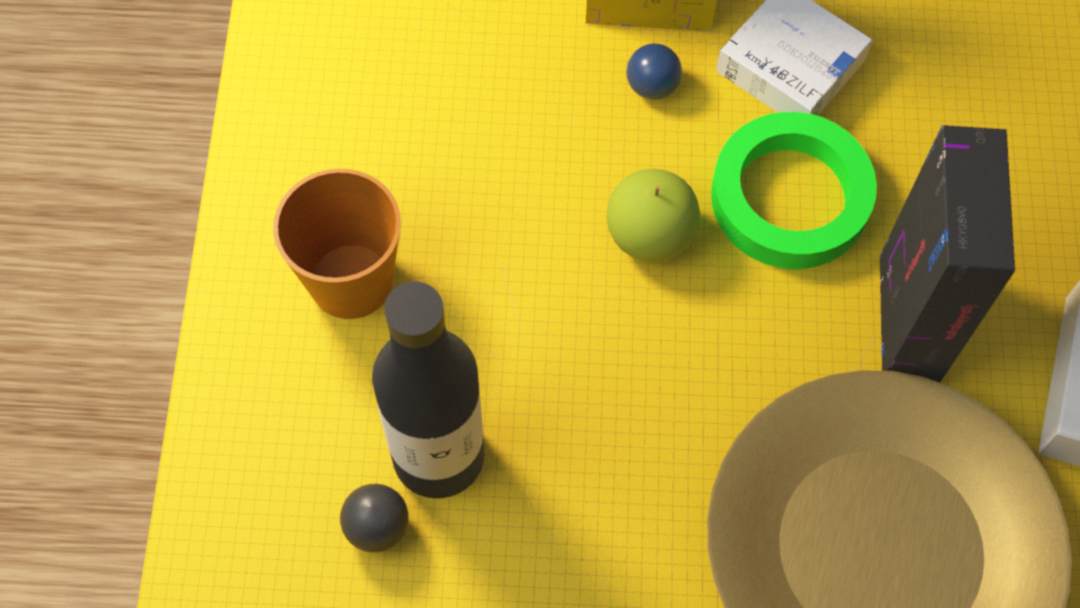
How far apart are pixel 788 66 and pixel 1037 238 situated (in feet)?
0.686

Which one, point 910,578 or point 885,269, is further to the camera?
point 885,269

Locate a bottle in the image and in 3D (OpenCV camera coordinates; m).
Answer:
(428, 396), at (-0.061, 0.050, 0.838)

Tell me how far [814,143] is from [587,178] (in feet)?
0.525

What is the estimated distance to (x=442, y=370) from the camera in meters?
0.829

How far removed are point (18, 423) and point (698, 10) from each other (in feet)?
3.341

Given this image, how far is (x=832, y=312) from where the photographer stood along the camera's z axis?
103.7 cm

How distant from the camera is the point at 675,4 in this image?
1.100m

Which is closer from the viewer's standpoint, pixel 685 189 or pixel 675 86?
pixel 685 189

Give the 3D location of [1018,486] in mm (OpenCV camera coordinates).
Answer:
(302, 115, 970)

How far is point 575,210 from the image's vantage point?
1067mm

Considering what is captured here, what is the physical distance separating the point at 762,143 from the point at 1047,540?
324 mm

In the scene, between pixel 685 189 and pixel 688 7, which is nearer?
pixel 685 189

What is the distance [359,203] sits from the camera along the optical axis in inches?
39.68

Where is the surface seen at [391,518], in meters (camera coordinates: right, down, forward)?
(-0.091, 0.130, 0.936)

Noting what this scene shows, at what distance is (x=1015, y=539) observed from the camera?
96.2 centimetres

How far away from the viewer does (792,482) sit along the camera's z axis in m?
0.982

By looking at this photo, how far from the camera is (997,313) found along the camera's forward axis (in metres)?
1.037
